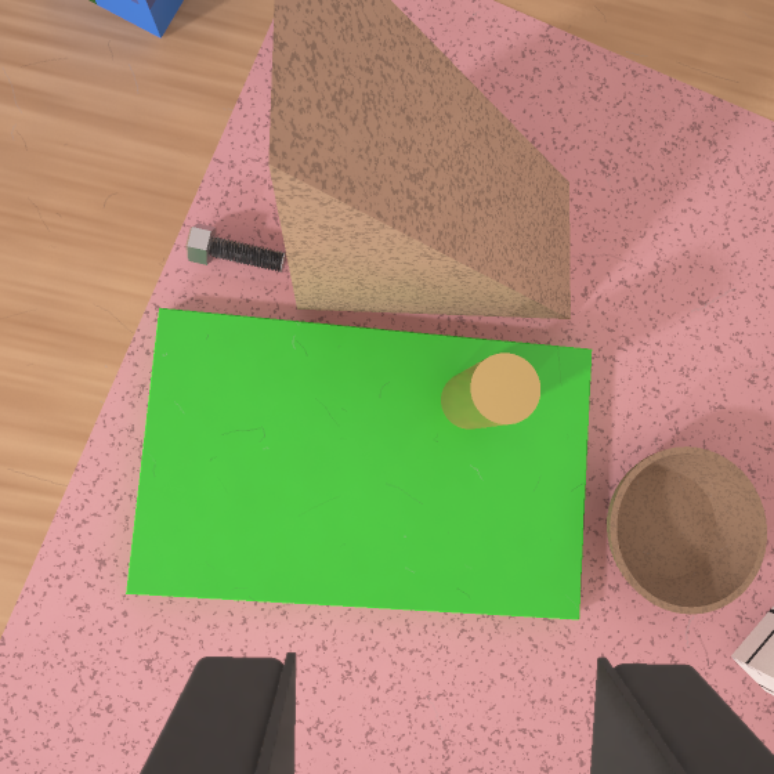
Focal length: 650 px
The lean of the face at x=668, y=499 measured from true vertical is 90°.
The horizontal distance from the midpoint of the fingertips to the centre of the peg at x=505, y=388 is 2.5 inches.
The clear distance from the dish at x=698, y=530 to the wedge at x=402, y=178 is 2.3 inches.
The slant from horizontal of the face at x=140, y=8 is 90°.
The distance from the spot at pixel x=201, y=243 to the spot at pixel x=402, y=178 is 3.9 inches.
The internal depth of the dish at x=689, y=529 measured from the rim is 0.6 inches.
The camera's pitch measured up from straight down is 8°.
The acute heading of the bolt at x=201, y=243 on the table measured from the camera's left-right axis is 12°.
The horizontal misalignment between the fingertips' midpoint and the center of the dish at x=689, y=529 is 4.5 inches.
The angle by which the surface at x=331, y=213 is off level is 90°.
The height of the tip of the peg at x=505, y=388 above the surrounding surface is 1.9 inches.
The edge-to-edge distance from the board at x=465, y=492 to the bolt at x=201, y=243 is 0.7 inches.
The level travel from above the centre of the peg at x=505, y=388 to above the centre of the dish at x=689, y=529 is 3.5 inches.
